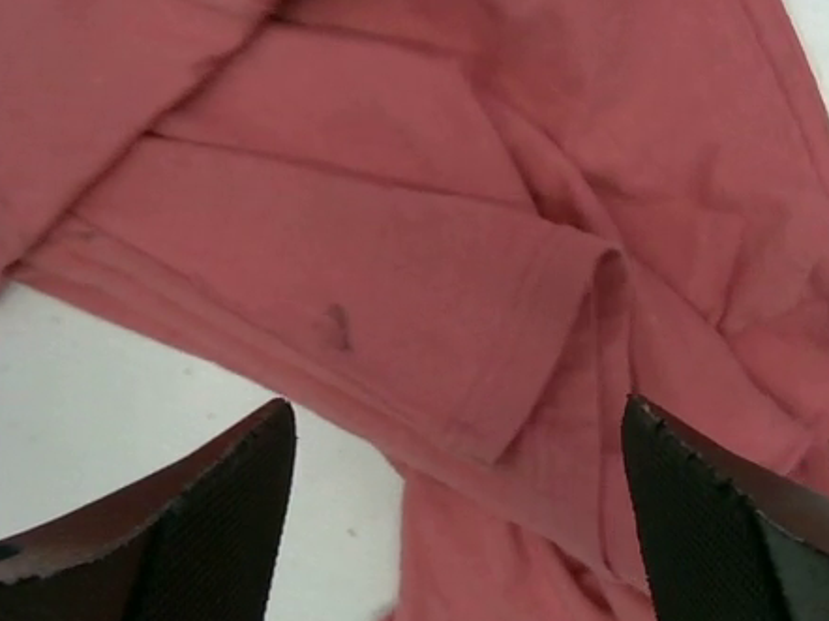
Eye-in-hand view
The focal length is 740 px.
Give the lateral move that would center the gripper on the cloth at (441,141). Use metres. left by 0.007
how far till the fingertips are even with the cloth at (441,141)
Use metres. 0.120
